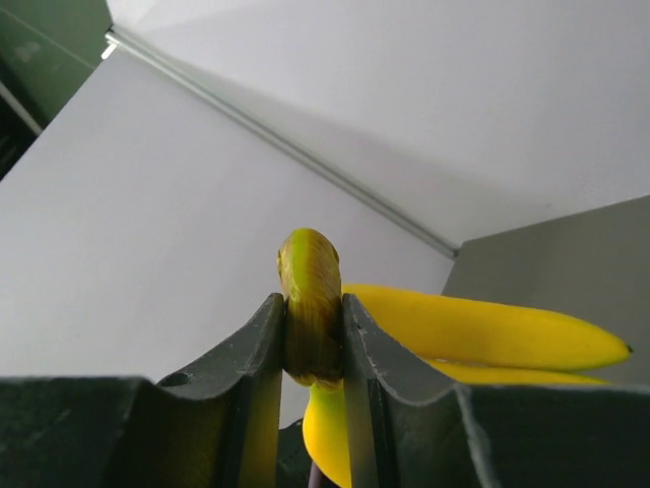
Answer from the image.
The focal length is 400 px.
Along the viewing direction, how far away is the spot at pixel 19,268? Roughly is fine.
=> 0.77 m
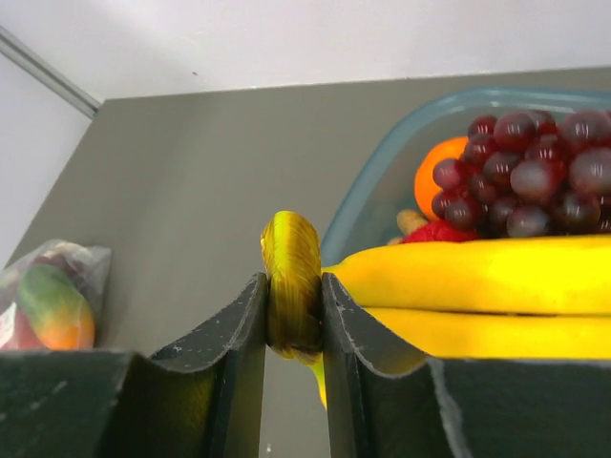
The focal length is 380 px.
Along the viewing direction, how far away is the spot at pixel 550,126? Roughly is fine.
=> 0.19 m
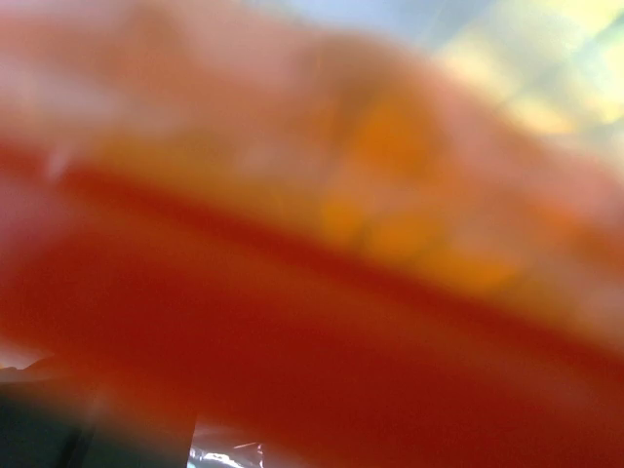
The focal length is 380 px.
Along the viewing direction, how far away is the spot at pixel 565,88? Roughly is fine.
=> 0.18 m
